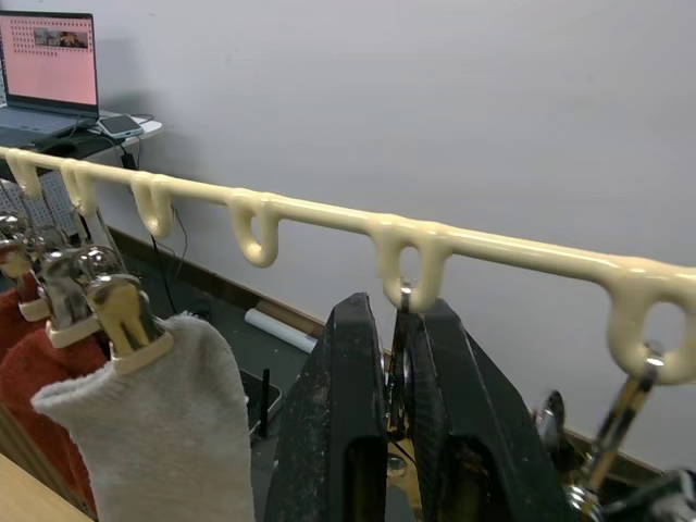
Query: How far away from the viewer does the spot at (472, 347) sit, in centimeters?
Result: approximately 7.4 centimeters
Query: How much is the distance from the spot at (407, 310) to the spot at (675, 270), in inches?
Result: approximately 1.8 inches
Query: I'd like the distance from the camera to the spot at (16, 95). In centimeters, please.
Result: approximately 112.3 centimeters
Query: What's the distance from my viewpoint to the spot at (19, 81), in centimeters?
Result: approximately 110.7 centimeters
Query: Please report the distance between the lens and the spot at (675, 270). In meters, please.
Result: approximately 0.071 meters
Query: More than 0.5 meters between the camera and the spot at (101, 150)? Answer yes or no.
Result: yes
